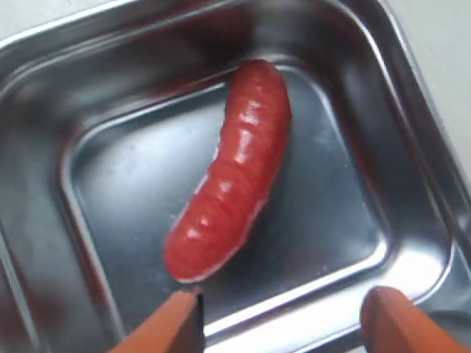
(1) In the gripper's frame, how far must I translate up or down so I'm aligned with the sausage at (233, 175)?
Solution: 2.2 cm up.
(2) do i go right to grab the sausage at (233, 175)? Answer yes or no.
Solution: No.
